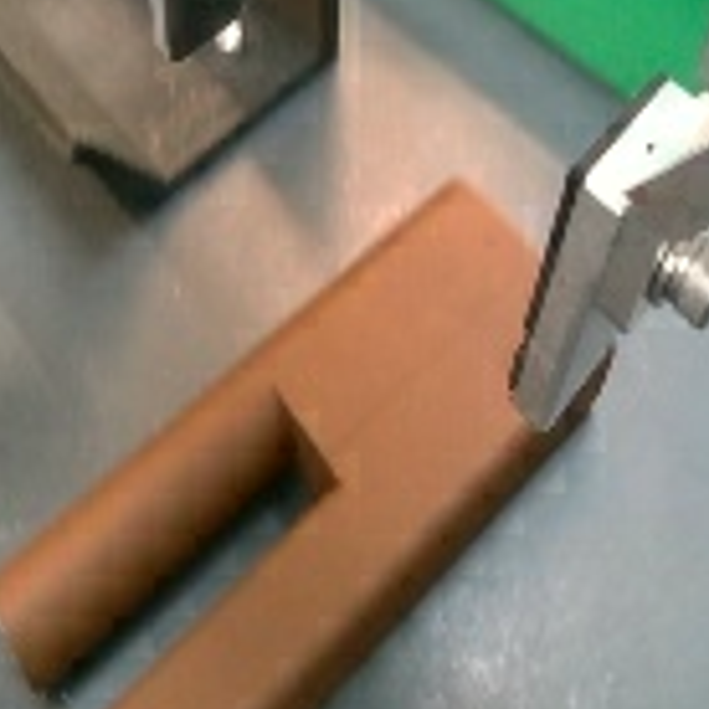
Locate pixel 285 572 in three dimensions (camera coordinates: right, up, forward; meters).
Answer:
(-0.015, -0.036, 0.178)

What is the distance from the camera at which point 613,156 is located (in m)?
0.113

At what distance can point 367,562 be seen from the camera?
0.592 feet

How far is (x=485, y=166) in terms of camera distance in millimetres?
269

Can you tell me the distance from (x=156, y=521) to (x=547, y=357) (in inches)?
3.82

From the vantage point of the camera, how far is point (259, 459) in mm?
198

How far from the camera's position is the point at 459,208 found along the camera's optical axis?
229mm

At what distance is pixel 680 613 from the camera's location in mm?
204

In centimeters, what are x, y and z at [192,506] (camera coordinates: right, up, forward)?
(-3.8, -2.7, 18.9)

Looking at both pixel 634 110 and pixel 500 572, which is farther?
pixel 500 572

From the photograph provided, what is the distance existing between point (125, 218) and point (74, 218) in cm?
1.7

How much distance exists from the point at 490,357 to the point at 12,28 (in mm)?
178

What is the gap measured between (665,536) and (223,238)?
14.2 centimetres

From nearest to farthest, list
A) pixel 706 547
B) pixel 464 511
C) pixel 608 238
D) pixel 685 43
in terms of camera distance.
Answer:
pixel 608 238 < pixel 464 511 < pixel 706 547 < pixel 685 43

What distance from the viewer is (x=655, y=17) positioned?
10.36 inches

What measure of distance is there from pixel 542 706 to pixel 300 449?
0.239 feet

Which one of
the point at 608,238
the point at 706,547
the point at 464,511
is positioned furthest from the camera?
the point at 706,547

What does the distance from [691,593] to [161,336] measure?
15.1cm

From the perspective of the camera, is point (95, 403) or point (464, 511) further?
point (95, 403)

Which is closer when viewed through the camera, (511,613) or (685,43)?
(511,613)

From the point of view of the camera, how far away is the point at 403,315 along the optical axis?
21.1 cm

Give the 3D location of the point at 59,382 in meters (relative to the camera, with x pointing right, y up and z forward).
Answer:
(-0.084, -0.006, 0.225)

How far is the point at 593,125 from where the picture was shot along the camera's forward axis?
0.280 meters
